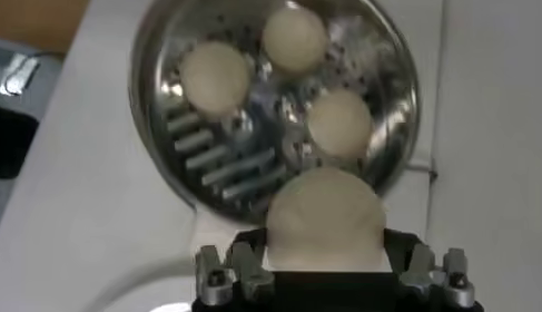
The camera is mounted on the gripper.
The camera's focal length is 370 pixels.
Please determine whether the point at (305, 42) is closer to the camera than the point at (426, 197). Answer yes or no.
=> Yes.
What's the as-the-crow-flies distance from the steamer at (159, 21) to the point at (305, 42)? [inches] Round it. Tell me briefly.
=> Close to 6 in.
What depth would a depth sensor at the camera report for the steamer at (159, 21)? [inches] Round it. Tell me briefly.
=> The depth is 15 in.
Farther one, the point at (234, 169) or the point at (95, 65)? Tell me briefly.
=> That's the point at (95, 65).
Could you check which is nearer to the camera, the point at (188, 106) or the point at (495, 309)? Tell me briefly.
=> Going with the point at (188, 106).
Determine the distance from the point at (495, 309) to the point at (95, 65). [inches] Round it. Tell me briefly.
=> About 28 in.
